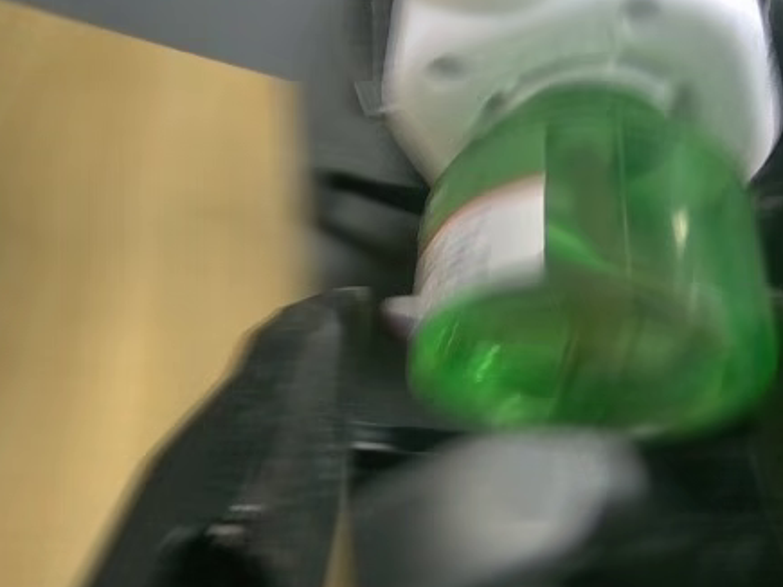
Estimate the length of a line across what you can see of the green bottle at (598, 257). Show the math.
Actual size ≈ 3.8 cm
Endpoints: (588, 424), (610, 88)
Size in the image = √((610 - 588)² + (424 - 88)²) = 337 px
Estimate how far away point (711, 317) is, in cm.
7.3
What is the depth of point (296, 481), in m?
0.064
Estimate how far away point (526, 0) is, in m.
0.082
